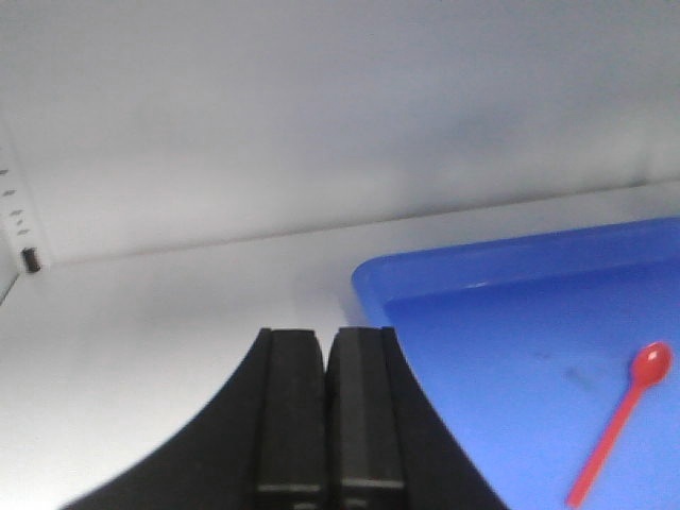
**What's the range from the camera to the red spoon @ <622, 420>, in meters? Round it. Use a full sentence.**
In this image, the depth of the red spoon @ <622, 420> is roughly 0.30 meters.

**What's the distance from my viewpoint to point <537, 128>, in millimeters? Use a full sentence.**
The range from the camera to point <537, 128> is 564 millimeters.

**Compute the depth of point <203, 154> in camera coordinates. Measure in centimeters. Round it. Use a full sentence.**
In this image, the depth of point <203, 154> is roughly 50 centimeters.

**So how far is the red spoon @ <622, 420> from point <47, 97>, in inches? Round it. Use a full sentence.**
As the crow flies, the red spoon @ <622, 420> to point <47, 97> is 19 inches.

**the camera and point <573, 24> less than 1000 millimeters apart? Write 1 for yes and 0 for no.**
1

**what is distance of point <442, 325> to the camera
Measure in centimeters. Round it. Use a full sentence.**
Measured from the camera, point <442, 325> is 39 centimeters away.

